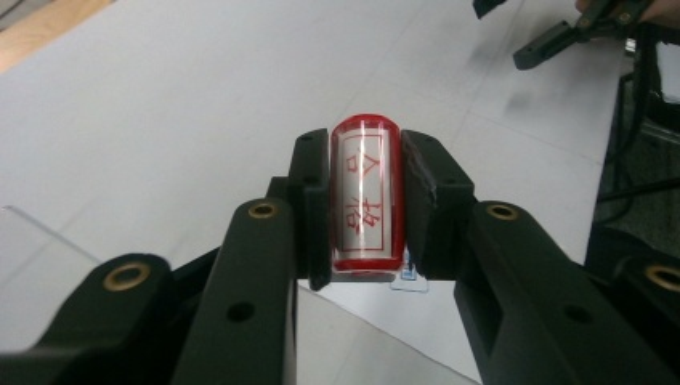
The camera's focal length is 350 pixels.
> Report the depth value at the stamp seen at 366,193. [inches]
It's roughly 4.0 inches from the lens.
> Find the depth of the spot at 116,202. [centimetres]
24.9 centimetres or so.
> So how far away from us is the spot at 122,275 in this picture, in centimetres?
I'd say 6.1 centimetres.
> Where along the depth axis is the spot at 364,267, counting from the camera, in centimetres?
9.8 centimetres or so.
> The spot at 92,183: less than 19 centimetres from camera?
no
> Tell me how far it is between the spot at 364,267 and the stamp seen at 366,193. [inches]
Estimated: 0.8 inches.
